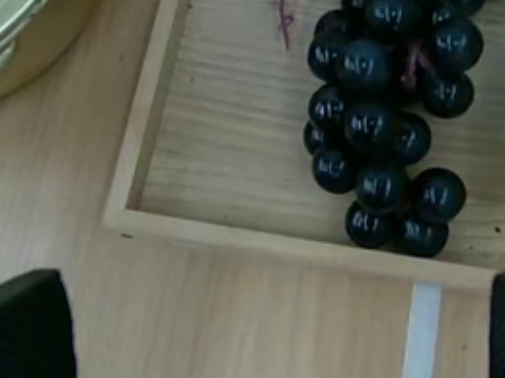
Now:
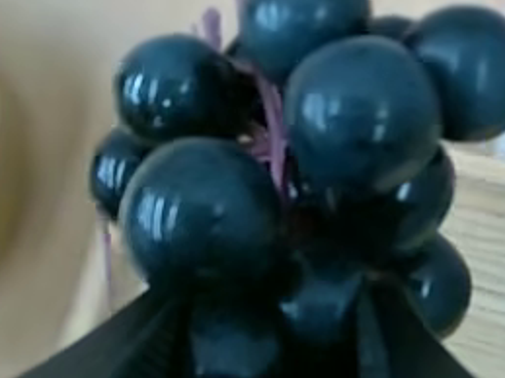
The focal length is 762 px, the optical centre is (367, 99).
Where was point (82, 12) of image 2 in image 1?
out of view
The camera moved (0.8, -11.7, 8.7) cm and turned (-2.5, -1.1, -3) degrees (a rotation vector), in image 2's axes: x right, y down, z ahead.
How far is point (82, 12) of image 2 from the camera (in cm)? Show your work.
Same point in image 1: out of view, so can't triangulate
Estimated depth ~ 30.4 cm
